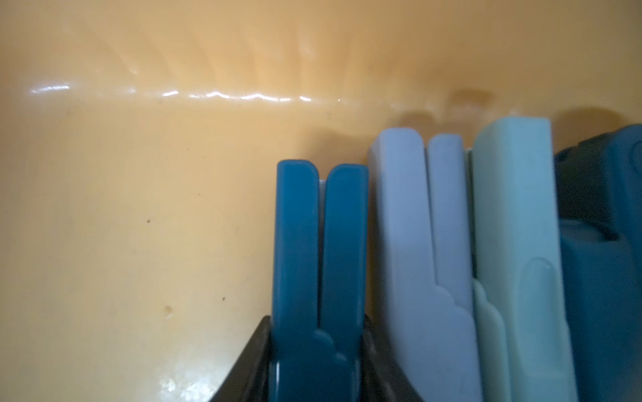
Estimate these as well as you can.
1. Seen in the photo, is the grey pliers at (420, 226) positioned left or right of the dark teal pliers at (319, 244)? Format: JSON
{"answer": "right"}
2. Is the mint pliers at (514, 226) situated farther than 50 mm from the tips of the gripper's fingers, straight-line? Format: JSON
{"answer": true}
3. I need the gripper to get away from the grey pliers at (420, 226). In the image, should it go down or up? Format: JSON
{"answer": "down"}
